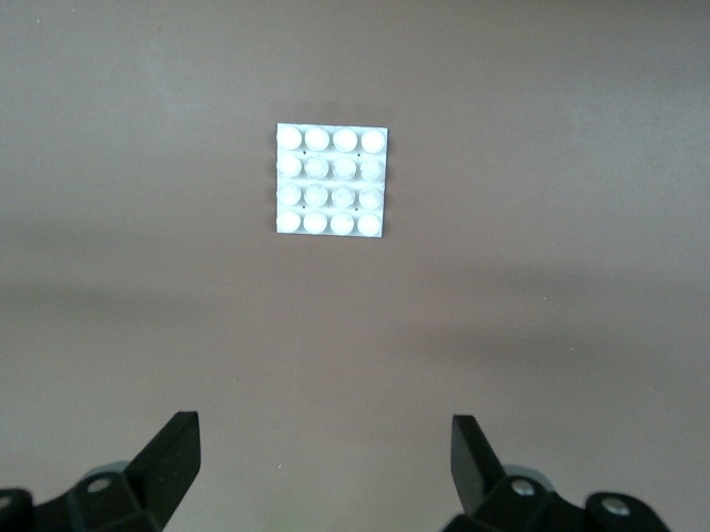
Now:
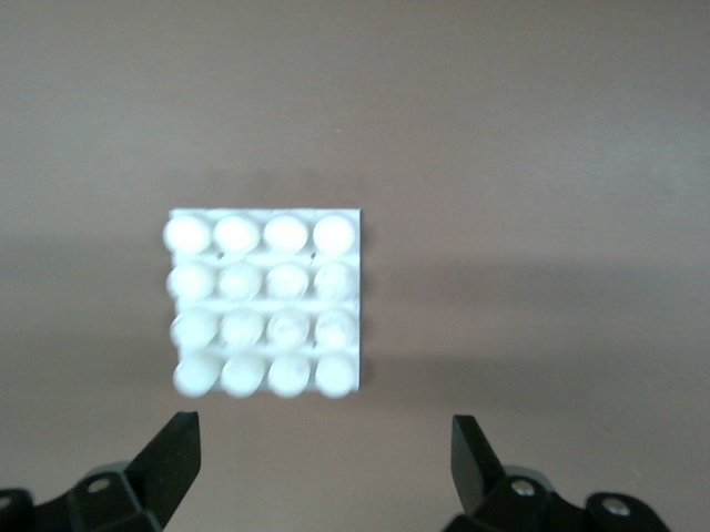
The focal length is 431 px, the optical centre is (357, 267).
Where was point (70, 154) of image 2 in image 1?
[220, 88]
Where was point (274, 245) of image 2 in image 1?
[337, 146]
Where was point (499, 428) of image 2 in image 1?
[463, 265]
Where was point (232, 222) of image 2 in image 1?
[314, 132]
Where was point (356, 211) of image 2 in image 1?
[385, 129]
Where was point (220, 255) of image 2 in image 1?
[304, 152]
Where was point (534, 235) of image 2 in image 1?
[489, 148]
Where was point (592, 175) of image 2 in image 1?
[526, 113]
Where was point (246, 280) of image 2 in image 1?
[321, 166]
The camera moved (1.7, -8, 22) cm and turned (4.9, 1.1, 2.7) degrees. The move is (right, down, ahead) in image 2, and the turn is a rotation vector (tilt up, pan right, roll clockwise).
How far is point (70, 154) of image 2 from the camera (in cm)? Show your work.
In image 1: (220, 88)
Lens distortion: small
With the camera's turn undone = (220, 88) rotated by (-4.9, -1.1, -2.7) degrees = (208, 135)
Parallax in x = 208 - 70 = 138 px
Pixels from centre = 208 - 357 = -149 px
Depth = (focal length * move right - pixels from centre * move ahead) / parallax = (431 * 1.7 - (-149) * 22) / 138 = (732.7 - (-3278)) / 138 = 4010.7 / 138 = 29.1 cm
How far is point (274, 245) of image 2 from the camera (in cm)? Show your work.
In image 1: (337, 146)
Lens distortion: small
With the camera's turn undone = (337, 146) rotated by (-4.9, -1.1, -2.7) degrees = (324, 186)
Parallax in y = 186 - 245 = -59 px
Pixels from centre = 186 - 267 = -81 px
Depth = (focal length * move down - pixels from centre * move ahead) / parallax = (431 * (-8) - (-81) * 22) / (-59) = (-3448 - (-1782)) / (-59) = -1666 / (-59) = 28.2 cm
